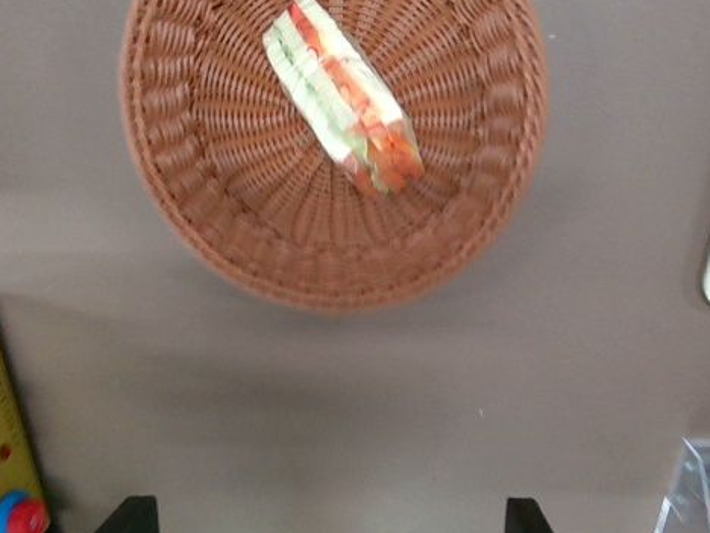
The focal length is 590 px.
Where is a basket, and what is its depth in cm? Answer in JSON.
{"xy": [235, 169], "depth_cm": 45.9}
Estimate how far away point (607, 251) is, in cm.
49.9
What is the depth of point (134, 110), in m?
0.401
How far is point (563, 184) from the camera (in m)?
0.477
